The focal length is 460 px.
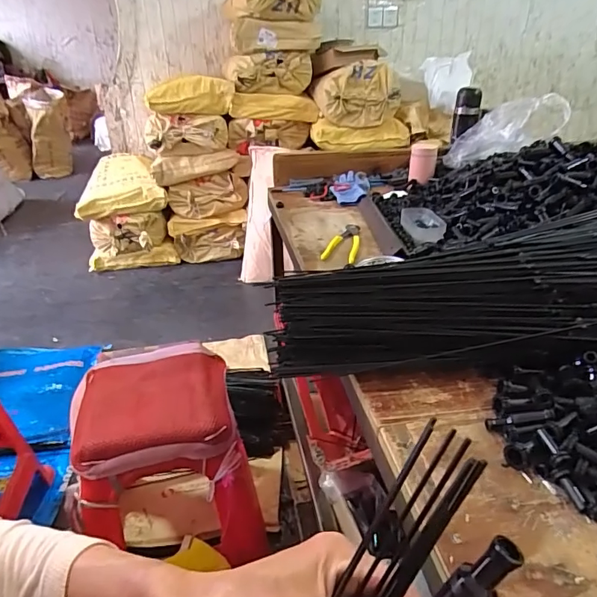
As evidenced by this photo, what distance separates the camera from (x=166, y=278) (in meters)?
2.252

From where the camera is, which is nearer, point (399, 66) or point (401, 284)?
point (401, 284)

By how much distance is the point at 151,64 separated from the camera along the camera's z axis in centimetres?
241.1

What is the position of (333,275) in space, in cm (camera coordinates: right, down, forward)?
(4.4, -2.9, 59.0)

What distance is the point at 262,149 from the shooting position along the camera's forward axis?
2035mm

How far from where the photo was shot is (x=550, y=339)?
0.515 meters

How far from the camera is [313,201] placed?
111.6 cm

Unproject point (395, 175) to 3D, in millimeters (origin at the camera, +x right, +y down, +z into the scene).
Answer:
(259, -328, 1237)

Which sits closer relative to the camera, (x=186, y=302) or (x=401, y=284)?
(x=401, y=284)

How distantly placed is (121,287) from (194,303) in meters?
0.427

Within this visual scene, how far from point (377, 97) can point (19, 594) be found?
6.770ft

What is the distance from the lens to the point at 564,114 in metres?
0.962

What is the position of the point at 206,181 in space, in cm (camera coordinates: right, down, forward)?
(-44.3, -56.5, 224.2)

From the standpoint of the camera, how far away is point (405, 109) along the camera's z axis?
2.047 m

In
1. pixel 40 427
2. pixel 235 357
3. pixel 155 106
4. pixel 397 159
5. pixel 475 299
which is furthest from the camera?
pixel 155 106

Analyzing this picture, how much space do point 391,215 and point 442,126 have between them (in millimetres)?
1316

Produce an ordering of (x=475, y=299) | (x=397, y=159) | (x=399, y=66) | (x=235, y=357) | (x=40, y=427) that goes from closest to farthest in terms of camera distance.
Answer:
1. (x=475, y=299)
2. (x=397, y=159)
3. (x=40, y=427)
4. (x=235, y=357)
5. (x=399, y=66)

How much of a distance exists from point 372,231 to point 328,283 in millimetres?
386

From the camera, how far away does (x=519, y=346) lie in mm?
523

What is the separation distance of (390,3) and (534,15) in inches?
27.69

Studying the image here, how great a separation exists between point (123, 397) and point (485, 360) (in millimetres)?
670

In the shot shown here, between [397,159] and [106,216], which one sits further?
[106,216]

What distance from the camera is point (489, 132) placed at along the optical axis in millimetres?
1074
